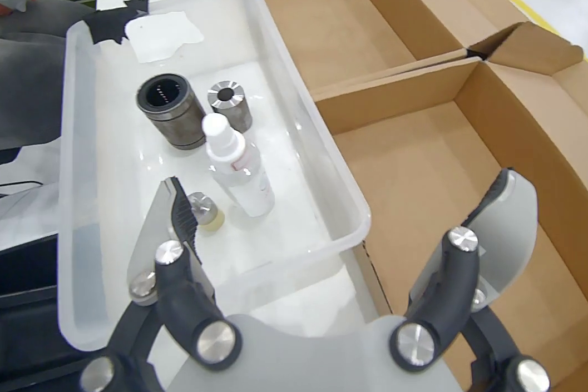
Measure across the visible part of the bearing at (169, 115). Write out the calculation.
Physical span ≈ 5.0 cm
Edges: (155, 127), (195, 95)
Span in pixels = √((195 − 155)² + (127 − 95)²) = 51 px
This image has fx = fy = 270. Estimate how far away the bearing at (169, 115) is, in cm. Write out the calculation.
Depth = focal length × physical span / span in pixels = 270 × 5.0 / 51 = 26.5 cm
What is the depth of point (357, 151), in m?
0.315
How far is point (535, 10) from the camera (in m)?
1.614
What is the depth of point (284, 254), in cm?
26.1
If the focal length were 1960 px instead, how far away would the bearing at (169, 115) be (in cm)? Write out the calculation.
Depth = focal length × physical span / span in pixels = 1960 × 5.0 / 51 = 192.2 cm
